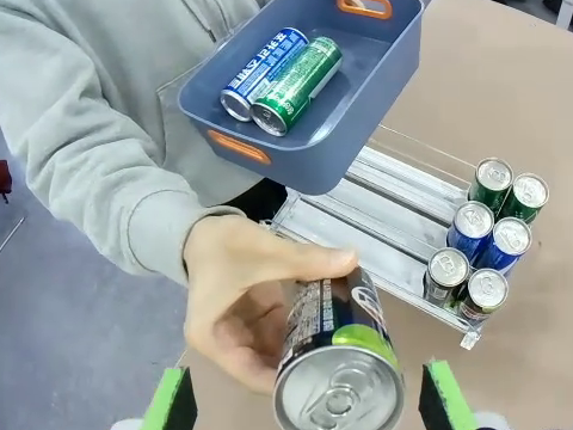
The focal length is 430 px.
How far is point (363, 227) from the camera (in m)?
0.687
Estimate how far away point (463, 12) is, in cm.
85.3
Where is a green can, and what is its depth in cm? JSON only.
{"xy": [305, 77], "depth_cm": 47.1}
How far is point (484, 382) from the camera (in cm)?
56.8
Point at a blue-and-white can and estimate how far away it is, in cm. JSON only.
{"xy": [252, 83], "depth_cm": 47.5}
